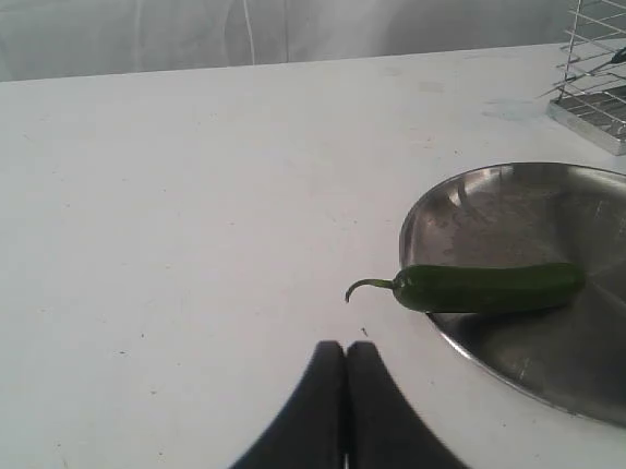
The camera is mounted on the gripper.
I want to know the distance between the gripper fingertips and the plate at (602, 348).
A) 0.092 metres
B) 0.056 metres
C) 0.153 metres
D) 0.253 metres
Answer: D)
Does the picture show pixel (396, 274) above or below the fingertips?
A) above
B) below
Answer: A)
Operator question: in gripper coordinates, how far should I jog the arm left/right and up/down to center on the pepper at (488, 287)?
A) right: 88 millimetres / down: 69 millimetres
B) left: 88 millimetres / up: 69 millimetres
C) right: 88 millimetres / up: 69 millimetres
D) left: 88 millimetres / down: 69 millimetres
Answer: A)
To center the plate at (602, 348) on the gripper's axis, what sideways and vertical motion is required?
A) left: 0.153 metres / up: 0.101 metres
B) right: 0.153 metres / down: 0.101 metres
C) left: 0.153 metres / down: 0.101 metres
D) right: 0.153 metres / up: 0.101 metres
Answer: B)
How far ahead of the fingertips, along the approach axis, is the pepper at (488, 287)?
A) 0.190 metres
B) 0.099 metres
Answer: A)
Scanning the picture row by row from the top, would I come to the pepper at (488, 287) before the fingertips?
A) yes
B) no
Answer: A)
